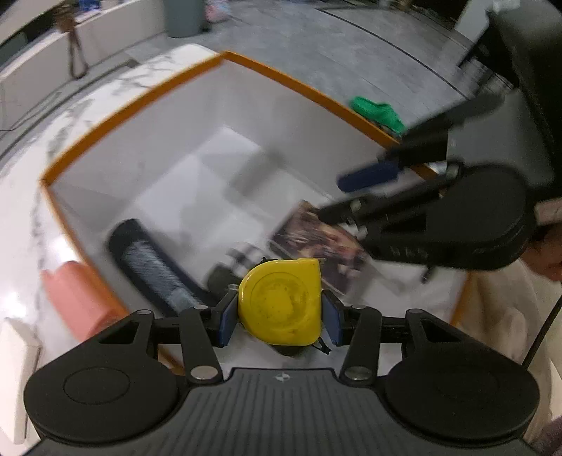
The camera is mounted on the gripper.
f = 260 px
Prompt: How far is point (322, 135) from where the picture was taken in inches?
Response: 9 in.

Prompt: hey which is further back, point (361, 70) or point (395, 309)
Response: Point (361, 70).

Prompt: What's the depth of point (283, 292) in this frame in inches?
Response: 6 in.

Prompt: What distance separates point (312, 63) from the camera in inches?
Response: 44 in.

Prompt: At what distance from the camera does point (431, 295) appear in inches?
Response: 9 in.

